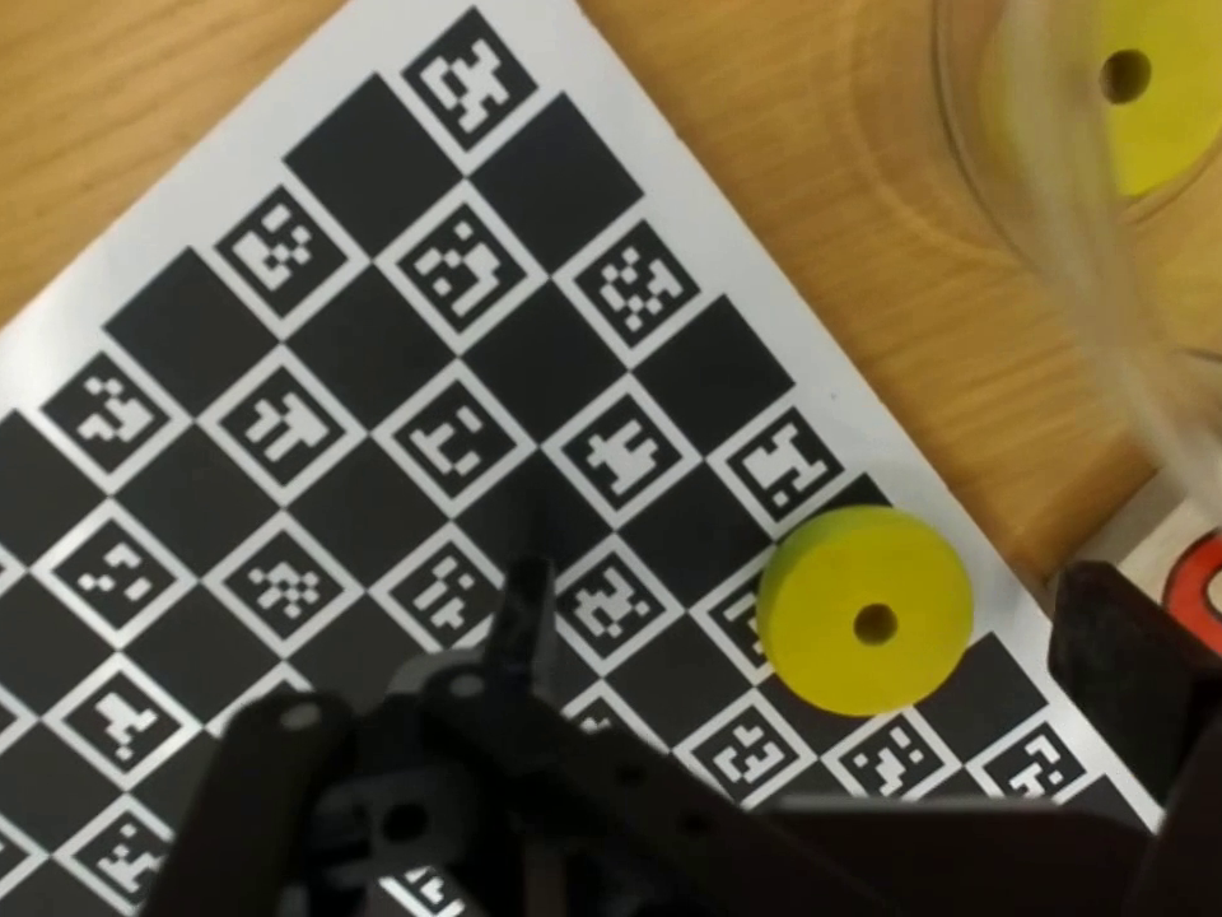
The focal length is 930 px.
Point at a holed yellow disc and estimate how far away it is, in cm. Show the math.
Pixel: (870, 591)
Edges: (755, 611), (973, 611)
Span in the image = 973 - 755 = 218 px
True span ≈ 3.7 cm
Depth = focal length × true span / span in the image = 930 × 3.7 / 218 = 15.8 cm
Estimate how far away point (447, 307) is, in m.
0.151
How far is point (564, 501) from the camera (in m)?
0.160
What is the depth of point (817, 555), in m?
0.155
